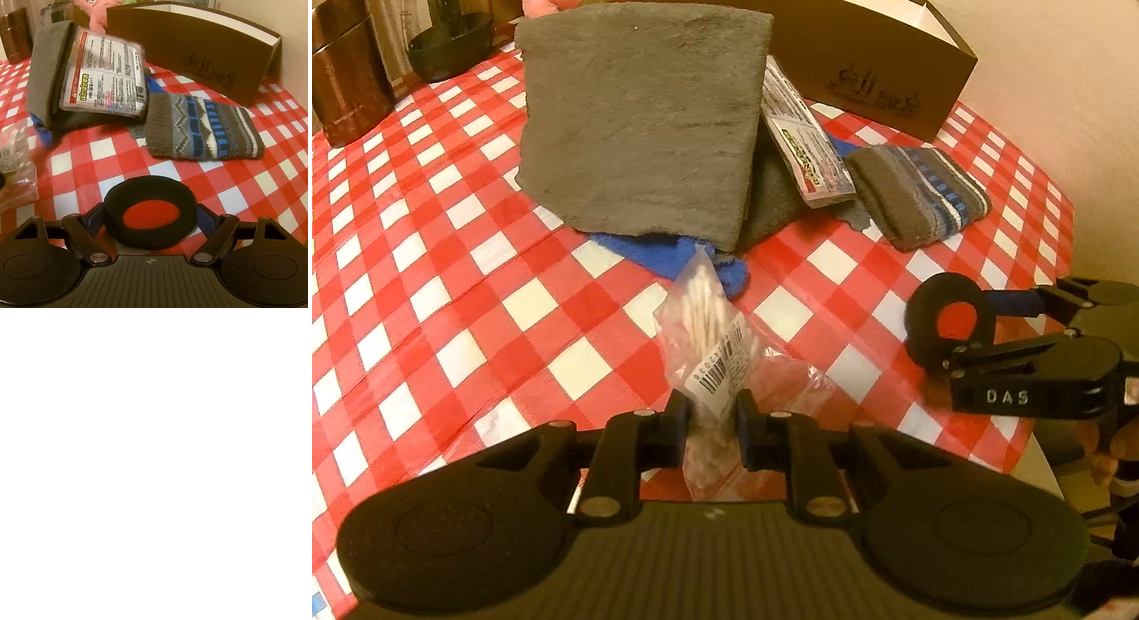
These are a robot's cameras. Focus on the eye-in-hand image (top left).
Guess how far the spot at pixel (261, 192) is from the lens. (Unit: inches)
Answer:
6.6 in
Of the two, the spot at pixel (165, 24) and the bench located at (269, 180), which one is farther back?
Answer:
the spot at pixel (165, 24)
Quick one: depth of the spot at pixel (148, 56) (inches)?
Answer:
12.4 in
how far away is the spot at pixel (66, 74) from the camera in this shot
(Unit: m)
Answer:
0.166 m
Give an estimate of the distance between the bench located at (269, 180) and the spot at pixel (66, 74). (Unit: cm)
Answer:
26.4 cm
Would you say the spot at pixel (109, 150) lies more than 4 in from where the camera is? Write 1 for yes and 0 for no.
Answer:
1
